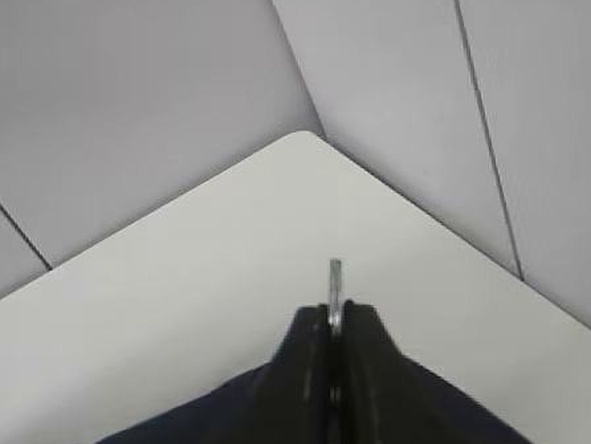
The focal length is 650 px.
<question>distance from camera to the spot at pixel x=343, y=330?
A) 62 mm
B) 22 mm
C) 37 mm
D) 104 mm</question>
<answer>D</answer>
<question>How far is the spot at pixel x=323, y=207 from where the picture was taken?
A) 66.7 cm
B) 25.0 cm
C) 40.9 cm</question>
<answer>A</answer>
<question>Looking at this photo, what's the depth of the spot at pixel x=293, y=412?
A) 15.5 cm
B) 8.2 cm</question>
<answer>B</answer>
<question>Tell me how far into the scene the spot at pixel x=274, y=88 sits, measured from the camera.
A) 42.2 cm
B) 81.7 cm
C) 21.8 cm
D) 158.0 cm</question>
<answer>B</answer>
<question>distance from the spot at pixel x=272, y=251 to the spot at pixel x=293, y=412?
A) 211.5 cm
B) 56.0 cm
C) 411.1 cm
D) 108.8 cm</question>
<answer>B</answer>
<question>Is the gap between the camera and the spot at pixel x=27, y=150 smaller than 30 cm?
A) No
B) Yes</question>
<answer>A</answer>
